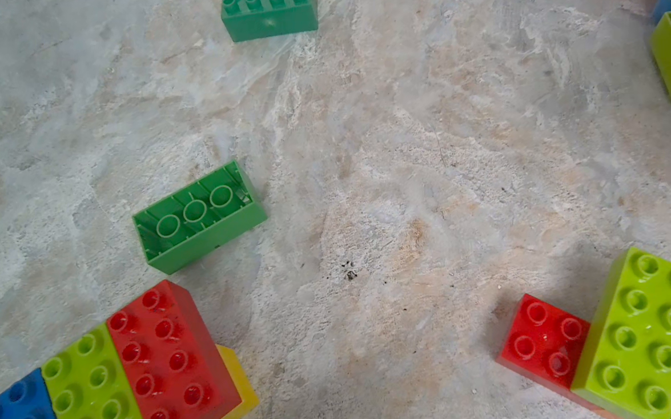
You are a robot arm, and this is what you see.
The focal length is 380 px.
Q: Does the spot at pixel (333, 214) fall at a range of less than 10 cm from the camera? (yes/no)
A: no
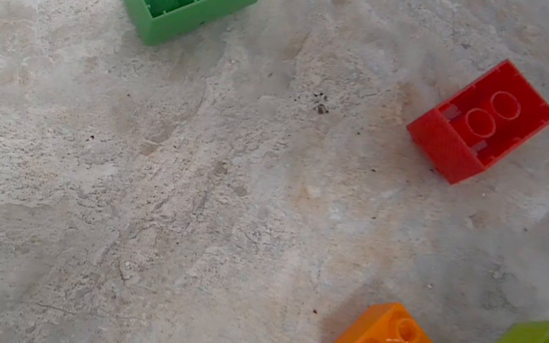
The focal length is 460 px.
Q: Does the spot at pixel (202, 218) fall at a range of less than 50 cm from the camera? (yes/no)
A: yes
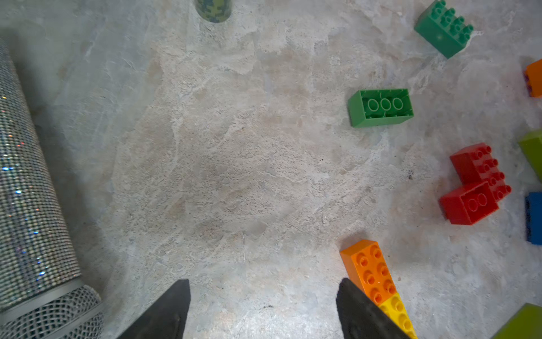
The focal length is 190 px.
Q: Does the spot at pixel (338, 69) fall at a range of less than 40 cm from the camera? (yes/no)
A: yes
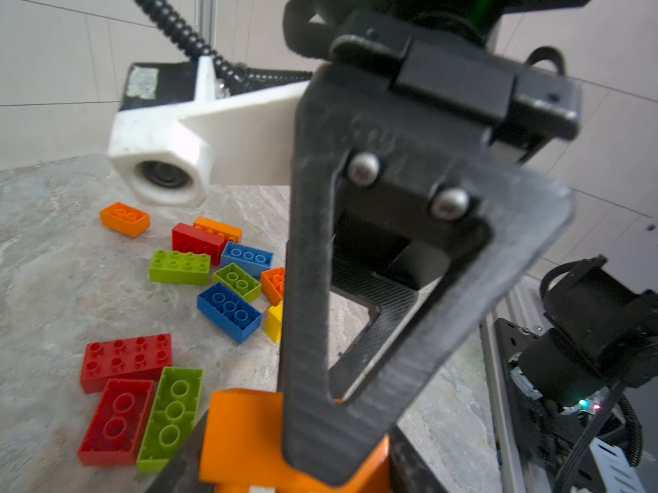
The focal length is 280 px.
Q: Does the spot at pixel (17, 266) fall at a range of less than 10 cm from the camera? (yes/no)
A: no
